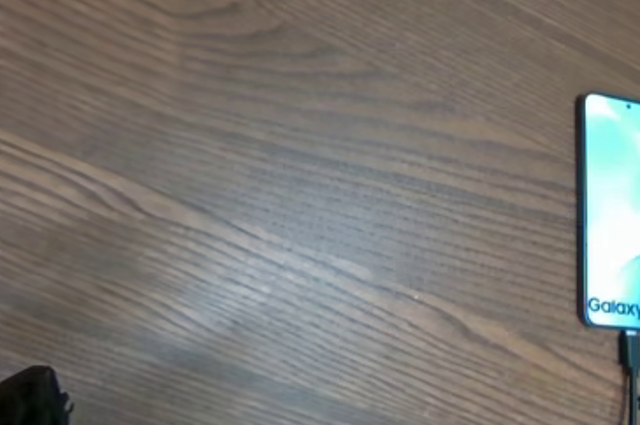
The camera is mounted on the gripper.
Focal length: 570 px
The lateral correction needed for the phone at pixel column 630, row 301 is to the right.
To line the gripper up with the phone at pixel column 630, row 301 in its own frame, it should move 18.7 centimetres right and 14.8 centimetres down.
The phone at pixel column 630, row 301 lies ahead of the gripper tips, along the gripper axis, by 23.0 centimetres.
